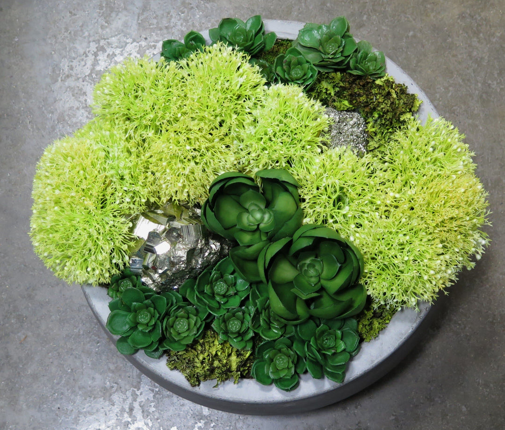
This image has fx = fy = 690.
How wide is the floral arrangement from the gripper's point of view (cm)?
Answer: 50.6
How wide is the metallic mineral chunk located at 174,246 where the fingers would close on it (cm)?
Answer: 11.2
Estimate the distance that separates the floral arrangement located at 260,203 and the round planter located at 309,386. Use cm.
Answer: 21.5
